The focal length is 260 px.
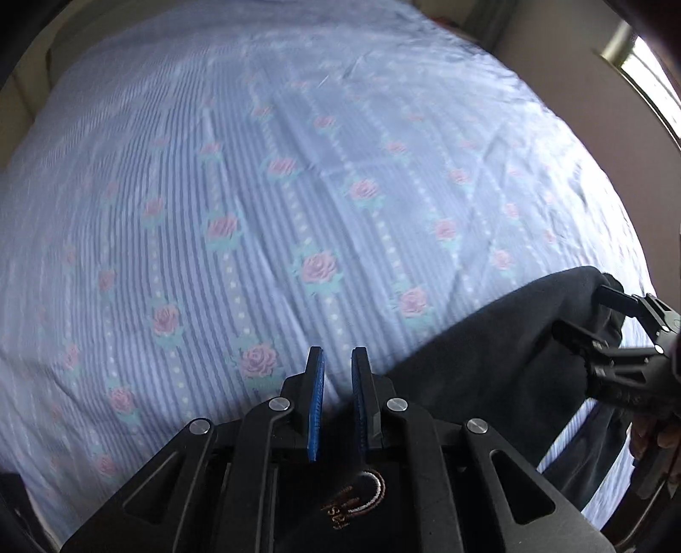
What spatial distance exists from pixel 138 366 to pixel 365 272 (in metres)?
0.151

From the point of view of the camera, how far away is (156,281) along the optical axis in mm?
133

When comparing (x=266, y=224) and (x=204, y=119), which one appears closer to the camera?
(x=266, y=224)

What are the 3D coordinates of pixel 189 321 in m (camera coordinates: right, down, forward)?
(-0.083, 0.018, 0.130)

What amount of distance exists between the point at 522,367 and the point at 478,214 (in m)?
0.127

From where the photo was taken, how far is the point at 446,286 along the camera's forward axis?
0.524 ft

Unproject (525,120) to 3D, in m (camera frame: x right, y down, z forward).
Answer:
(0.327, -0.292, 0.289)

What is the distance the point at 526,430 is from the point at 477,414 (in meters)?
0.042

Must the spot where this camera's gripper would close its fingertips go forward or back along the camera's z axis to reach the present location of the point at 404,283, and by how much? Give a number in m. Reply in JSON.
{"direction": "forward", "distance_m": 0.025}

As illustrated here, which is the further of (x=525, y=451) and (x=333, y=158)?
(x=333, y=158)

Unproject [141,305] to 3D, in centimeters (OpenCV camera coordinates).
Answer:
(-11.9, 1.0, 12.7)

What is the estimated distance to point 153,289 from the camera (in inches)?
5.16

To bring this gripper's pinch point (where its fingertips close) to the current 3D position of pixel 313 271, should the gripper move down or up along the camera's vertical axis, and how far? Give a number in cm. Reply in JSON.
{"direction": "up", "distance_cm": 4.5}

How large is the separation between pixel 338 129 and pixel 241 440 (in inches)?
8.66

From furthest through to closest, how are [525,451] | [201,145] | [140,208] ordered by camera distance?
1. [201,145]
2. [140,208]
3. [525,451]

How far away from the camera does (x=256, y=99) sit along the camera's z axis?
19.3 centimetres

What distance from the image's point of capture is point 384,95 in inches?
8.76

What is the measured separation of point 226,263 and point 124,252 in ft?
0.274

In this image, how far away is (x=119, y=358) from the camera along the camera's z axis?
4.53 inches

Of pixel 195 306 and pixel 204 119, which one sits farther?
pixel 204 119

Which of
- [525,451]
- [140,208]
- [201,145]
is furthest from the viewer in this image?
[201,145]

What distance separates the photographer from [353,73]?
0.233 m

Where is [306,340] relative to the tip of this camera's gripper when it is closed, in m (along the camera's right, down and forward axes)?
(-0.016, -0.007, 0.006)

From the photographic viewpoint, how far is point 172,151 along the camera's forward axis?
0.163 meters

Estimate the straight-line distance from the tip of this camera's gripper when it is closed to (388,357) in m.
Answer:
0.031

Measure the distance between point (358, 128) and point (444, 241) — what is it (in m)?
0.122

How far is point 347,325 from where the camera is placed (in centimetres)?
14.2
